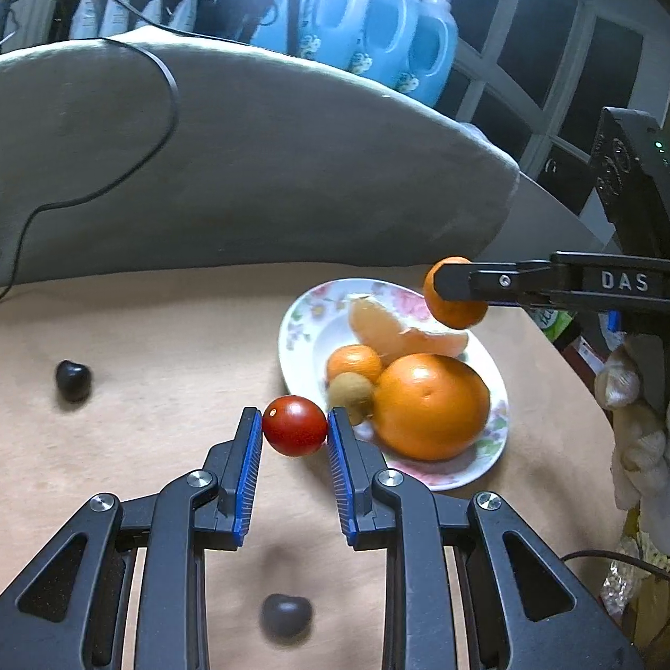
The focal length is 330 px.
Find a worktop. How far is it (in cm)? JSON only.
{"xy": [36, 458], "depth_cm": 12.8}
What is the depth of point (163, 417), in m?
0.173
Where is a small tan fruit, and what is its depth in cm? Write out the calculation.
Location: (350, 391)
Endpoints: (330, 380), (371, 410)
Size in pixels = √((371 - 330)² + (410 - 380)²) = 51 px
True size ≈ 2.9 cm
Distance from the camera = focal length × true size / size in pixels = 330 × 2.9 / 51 = 18.8 cm
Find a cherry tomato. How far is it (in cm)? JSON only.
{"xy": [295, 425], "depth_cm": 11.4}
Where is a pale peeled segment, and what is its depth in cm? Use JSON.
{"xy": [401, 333], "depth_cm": 22.5}
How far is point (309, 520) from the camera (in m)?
0.154
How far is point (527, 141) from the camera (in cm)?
125.8
